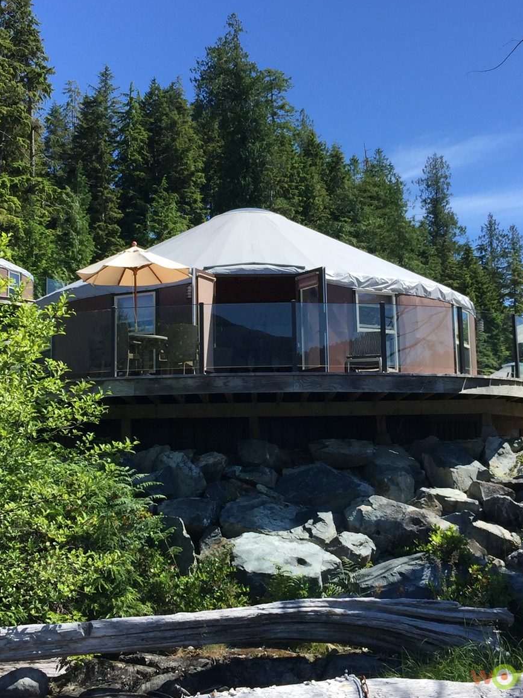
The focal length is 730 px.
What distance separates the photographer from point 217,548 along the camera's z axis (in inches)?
307

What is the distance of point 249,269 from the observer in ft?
37.7

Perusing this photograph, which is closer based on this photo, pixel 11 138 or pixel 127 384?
pixel 127 384

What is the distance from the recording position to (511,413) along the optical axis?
38.8 feet

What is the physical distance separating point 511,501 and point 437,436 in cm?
275

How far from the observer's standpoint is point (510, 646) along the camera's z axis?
18.4 feet

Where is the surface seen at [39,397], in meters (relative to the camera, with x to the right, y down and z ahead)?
(-1.85, 0.40, 6.05)

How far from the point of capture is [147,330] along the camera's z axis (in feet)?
30.7

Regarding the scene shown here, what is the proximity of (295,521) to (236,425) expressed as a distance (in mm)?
2338

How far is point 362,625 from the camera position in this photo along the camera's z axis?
237 inches

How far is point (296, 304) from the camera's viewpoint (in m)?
9.19

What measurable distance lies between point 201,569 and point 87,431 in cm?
387

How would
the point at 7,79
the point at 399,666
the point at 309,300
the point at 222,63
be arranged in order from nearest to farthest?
the point at 399,666 → the point at 309,300 → the point at 7,79 → the point at 222,63

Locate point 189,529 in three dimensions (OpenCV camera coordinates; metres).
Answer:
(-0.80, 2.00, 8.07)

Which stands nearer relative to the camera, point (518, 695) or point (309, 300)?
point (518, 695)

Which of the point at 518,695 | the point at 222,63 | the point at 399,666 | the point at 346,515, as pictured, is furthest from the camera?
the point at 222,63

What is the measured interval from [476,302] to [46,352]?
30751 millimetres

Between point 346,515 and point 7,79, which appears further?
point 7,79

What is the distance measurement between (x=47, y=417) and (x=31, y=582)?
1.34 m

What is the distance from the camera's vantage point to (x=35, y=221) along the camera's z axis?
26.0 m

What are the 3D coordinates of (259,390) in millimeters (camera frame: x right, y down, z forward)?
(-26, 515, 8967)

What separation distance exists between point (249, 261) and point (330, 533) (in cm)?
517

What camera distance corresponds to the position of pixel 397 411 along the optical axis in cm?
1034
